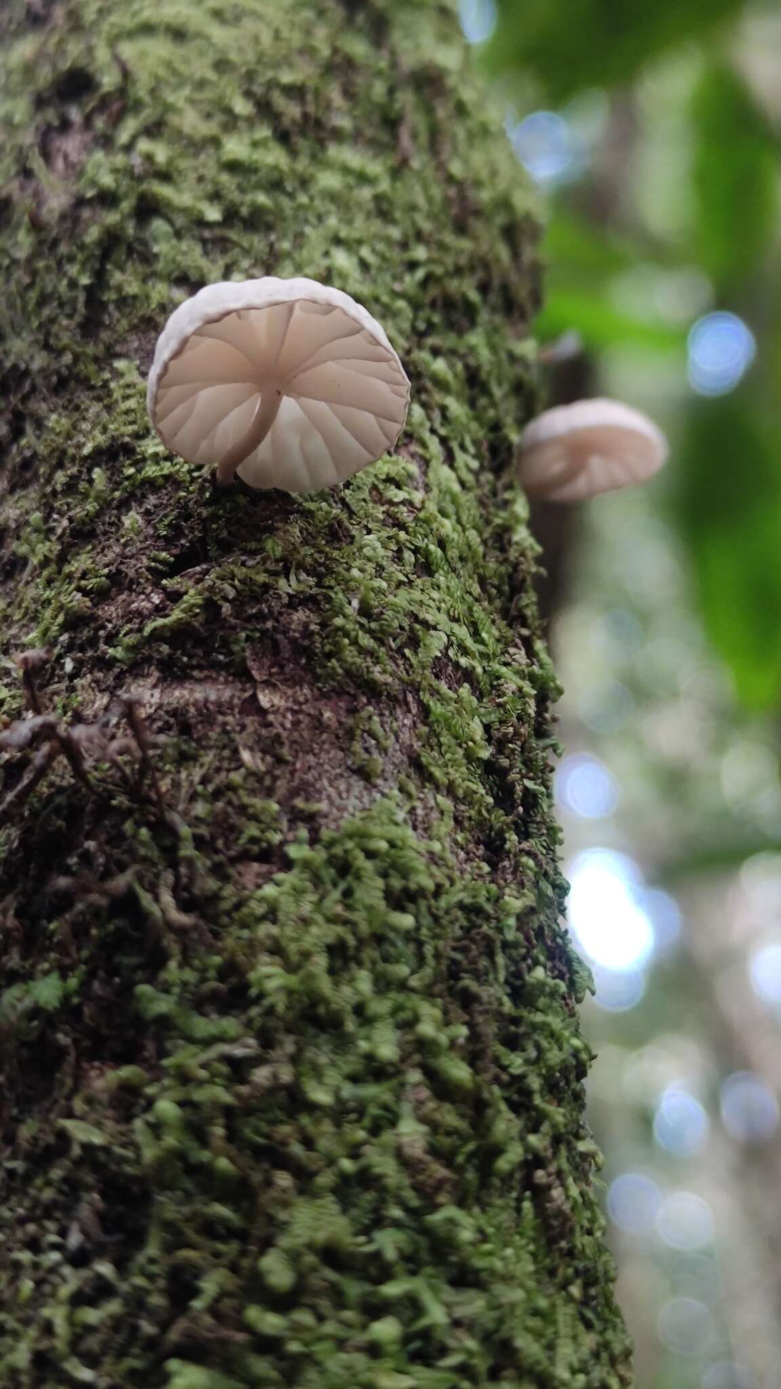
Tell me the width of the mushroom seen at column 276, row 385 in the real world. Report lengths in inches. Leave out the unit. -> 0.7
Give me the depth of the mushroom stem seen at column 250, row 437. Report lengths in inches. Leave out the unit. -> 3.9
Can you tell how far the mushroom seen at column 276, row 385 is from the camera? Report lengths in inches. Leave out the unit. -> 4.1
